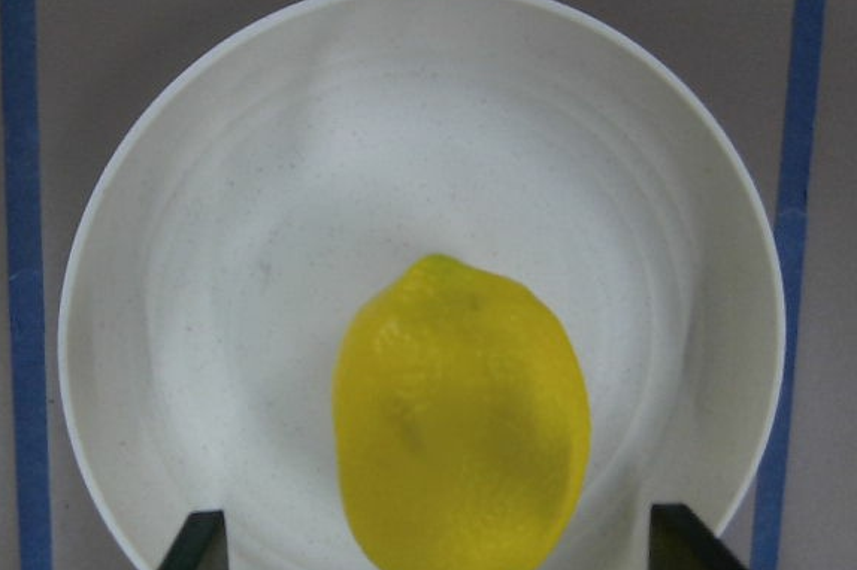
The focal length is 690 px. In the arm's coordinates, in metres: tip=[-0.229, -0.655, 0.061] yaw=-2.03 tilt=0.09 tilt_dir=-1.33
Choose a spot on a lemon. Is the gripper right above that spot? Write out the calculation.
Lemon: at (462, 430)
Spot straight below the gripper: (433, 522)
Offset right in the image ~ 0.005 m
Offset up in the image ~ 0.024 m
Image right, in the arm's axes = (cos(yaw), sin(yaw)) = (cos(-2.03), sin(-2.03)) = (-0.443, -0.896)
Image up, in the arm's axes = (-sin(yaw), cos(yaw)) = (0.896, -0.443)
Move = offset right * image right + offset up * image up = 0.005 * (-0.443, -0.896) + 0.024 * (0.896, -0.443) = (0.019, -0.015) m
New position = tip + move = (-0.229, -0.655) + (0.019, -0.015) = (-0.210, -0.670) m
Distance to move = sqrt(0.019**2 + (-0.015)**2) = 0.024 m
Lined up (within 0.02 m)? 0.024 >= 0.02, so no
